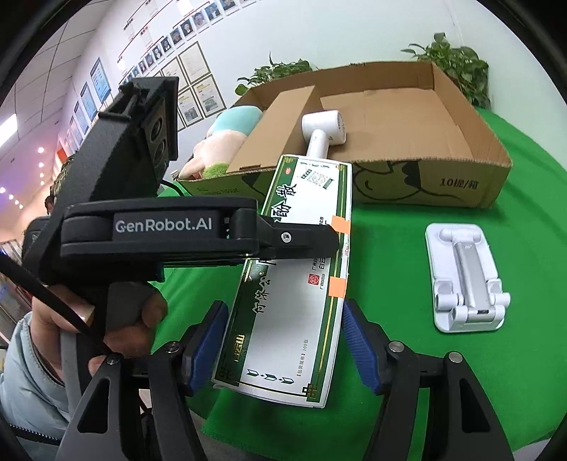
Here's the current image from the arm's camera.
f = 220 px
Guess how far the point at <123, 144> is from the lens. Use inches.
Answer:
Approx. 2.8 inches.
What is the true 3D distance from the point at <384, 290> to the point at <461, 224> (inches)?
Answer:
Approx. 4.1 inches.
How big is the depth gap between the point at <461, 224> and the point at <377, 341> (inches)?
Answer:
Approx. 3.1 inches.
